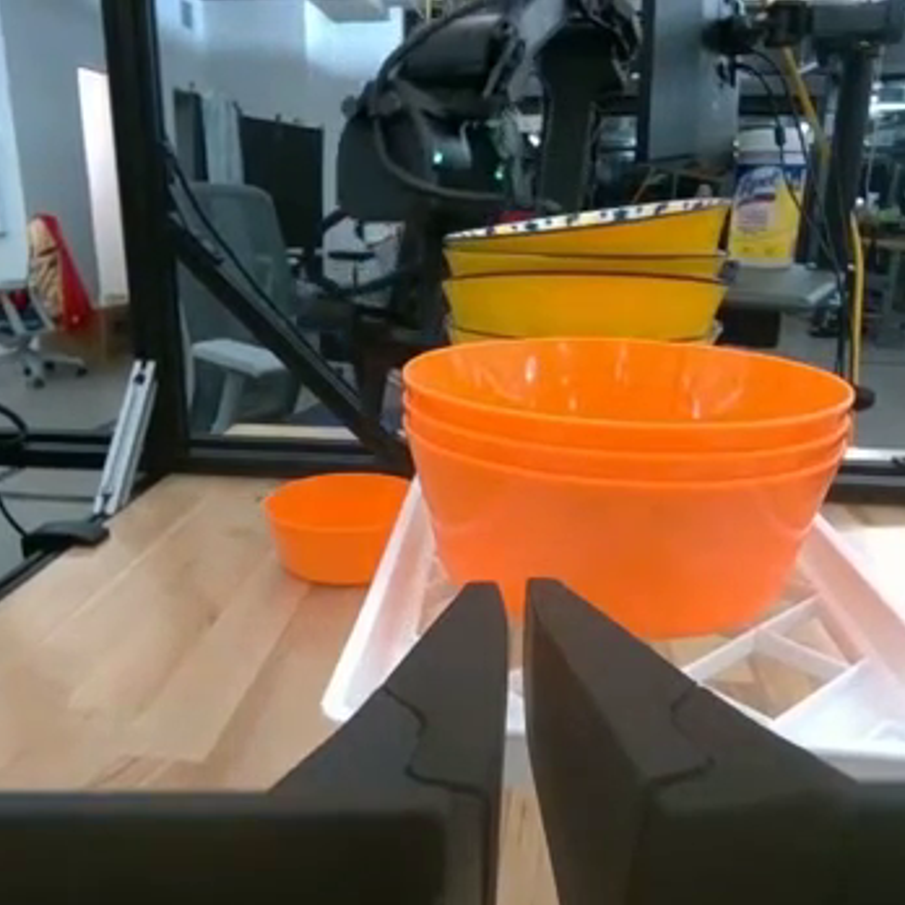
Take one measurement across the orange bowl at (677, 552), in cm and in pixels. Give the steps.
Real size: about 8.5 cm
Edge pixels: (436, 532), (797, 550)
Size in pixels = sqrt((797 - 436)^2 + (550 - 532)^2) = 361 px
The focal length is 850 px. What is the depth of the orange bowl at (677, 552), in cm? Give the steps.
Distance = focal length * real size / size in pixels = 850 * 8.5 / 361 = 20.0 cm
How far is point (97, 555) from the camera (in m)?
0.616
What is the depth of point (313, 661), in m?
0.476
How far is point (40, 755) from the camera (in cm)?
39.3
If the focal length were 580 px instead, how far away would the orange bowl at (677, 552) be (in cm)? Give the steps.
Distance = focal length * real size / size in pixels = 580 * 8.5 / 361 = 13.7 cm
